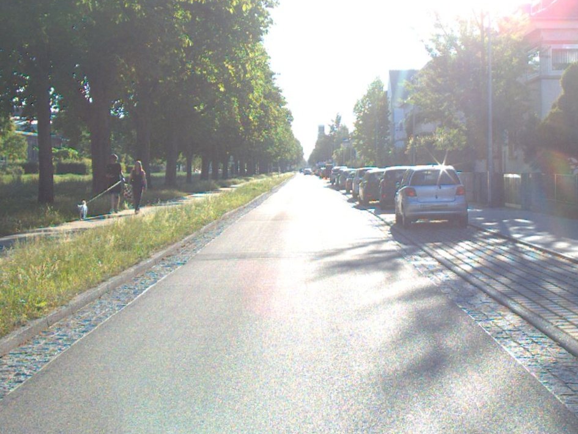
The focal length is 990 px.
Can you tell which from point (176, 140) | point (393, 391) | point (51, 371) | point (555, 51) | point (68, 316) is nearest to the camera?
point (393, 391)

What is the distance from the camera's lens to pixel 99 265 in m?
14.2

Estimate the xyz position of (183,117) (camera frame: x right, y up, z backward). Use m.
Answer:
(-6.78, 6.12, -63.95)

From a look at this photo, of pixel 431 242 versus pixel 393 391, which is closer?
pixel 393 391

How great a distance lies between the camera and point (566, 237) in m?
19.6

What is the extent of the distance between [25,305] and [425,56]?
3430 centimetres

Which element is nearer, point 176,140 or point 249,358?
point 249,358

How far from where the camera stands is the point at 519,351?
8.19 metres

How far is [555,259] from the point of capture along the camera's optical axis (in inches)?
623

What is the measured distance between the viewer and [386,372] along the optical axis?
7.28m

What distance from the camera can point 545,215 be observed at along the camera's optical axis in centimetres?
2745

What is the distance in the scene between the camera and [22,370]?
762 centimetres

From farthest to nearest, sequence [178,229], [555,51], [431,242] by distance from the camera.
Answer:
[555,51]
[178,229]
[431,242]

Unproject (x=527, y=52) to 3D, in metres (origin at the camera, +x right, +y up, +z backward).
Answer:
(10.44, 6.84, -42.48)

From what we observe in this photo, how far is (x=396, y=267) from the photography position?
50.6ft

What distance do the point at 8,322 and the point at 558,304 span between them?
18.8ft

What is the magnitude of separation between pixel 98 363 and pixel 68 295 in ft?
12.6

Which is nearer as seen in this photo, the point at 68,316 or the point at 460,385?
the point at 460,385

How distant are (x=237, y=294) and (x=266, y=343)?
356 cm

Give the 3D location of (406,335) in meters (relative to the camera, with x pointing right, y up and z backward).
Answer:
(1.05, -1.01, -8.89)

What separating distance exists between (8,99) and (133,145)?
24196mm

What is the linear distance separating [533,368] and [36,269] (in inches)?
249

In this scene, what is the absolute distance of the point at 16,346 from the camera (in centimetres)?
883
